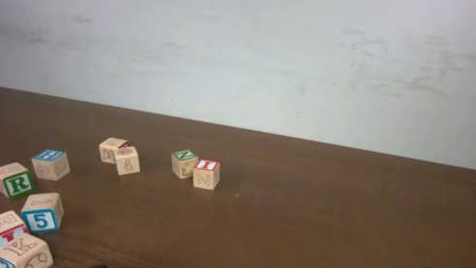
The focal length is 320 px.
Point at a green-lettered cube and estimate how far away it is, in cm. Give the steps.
Location: (14, 179)
Opposite edges: (8, 165), (18, 196)
Size in the image = sqrt((18 - 8)^2 + (196 - 165)^2) = 33 px
Actual size ≈ 4.1 cm
Depth = focal length * actual size / size in the image = 320 * 4.1 / 33 = 39.8 cm
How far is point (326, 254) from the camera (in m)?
0.35
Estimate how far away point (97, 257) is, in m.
0.32
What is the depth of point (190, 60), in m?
0.61
